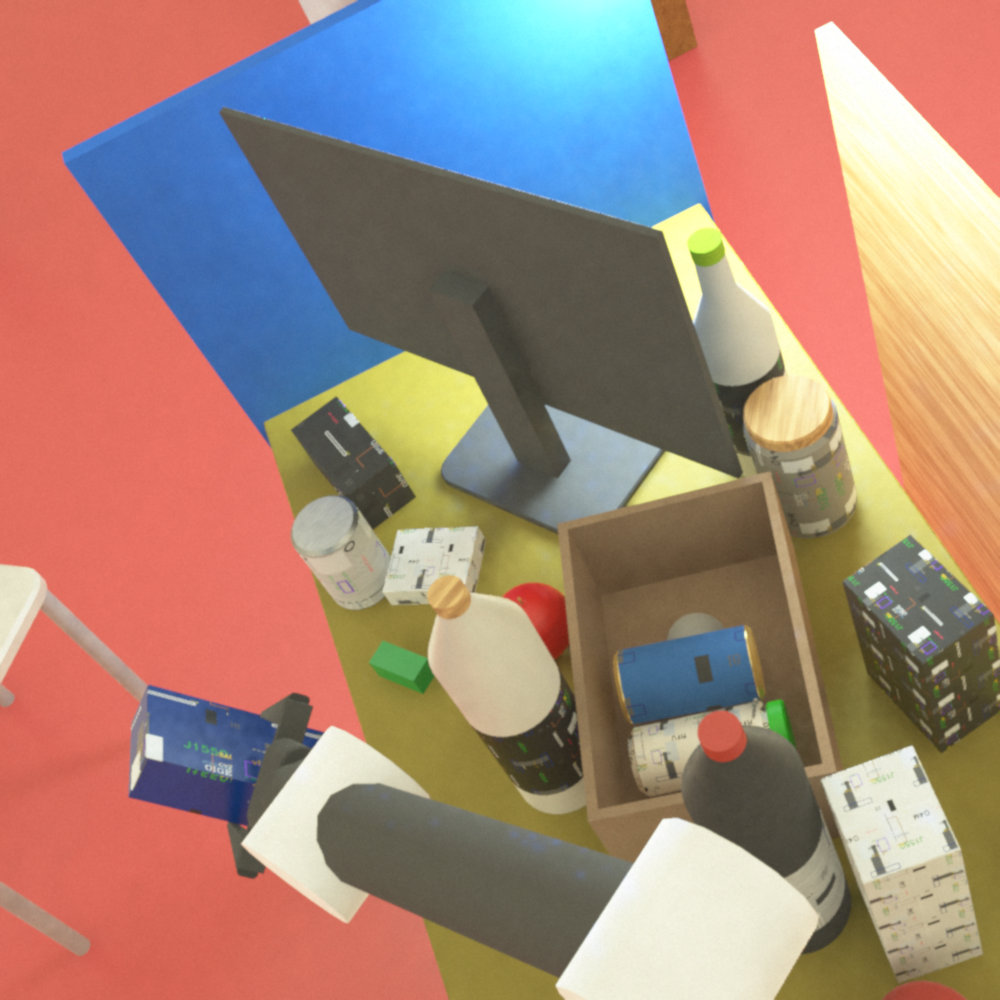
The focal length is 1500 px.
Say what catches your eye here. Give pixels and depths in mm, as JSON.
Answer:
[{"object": "can", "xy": [342, 551], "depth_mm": 1478}, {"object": "box", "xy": [432, 561], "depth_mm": 1529}]

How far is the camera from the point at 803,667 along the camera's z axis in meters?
1.22

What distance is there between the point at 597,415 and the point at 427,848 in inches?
27.71

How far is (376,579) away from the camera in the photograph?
1531 millimetres

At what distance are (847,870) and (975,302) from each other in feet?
2.12

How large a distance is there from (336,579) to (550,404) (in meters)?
0.28

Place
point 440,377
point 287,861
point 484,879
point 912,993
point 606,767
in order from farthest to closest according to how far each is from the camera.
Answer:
point 440,377 > point 606,767 > point 912,993 > point 287,861 > point 484,879

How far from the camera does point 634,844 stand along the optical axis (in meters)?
1.24

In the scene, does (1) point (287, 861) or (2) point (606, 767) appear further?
(2) point (606, 767)

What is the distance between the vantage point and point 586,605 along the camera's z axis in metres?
1.38

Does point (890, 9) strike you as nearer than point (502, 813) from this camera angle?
No

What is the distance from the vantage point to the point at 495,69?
5.020 feet

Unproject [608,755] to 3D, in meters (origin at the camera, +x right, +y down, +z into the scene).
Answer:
(0.094, 0.222, 1.303)

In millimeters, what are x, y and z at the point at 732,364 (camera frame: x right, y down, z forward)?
(209, -122, 1350)

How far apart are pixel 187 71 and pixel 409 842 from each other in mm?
3208

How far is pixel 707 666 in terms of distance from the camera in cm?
127.7

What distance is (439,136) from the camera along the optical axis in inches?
61.63

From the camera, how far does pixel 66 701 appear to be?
2.63m
